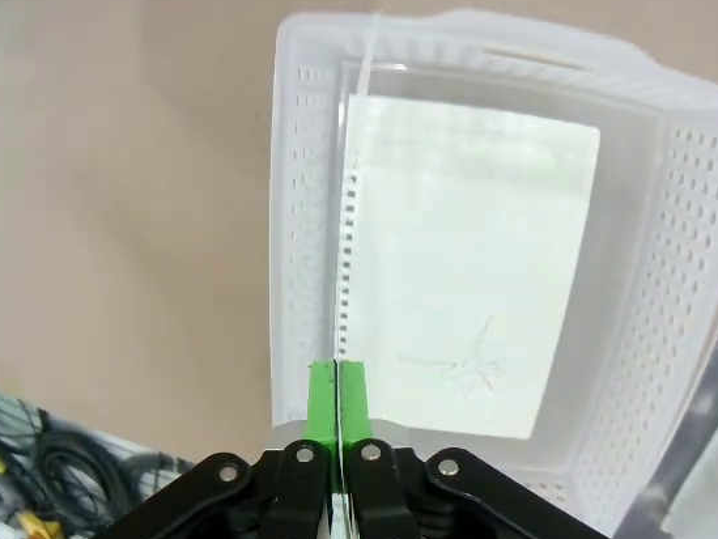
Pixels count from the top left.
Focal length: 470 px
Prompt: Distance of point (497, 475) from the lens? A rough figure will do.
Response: approximately 4 inches

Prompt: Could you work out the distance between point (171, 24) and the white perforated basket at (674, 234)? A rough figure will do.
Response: approximately 12 inches

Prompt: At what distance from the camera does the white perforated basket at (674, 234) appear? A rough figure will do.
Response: approximately 8 inches

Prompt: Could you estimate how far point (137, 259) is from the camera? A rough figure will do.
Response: approximately 12 inches

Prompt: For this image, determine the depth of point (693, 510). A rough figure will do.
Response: approximately 45 inches

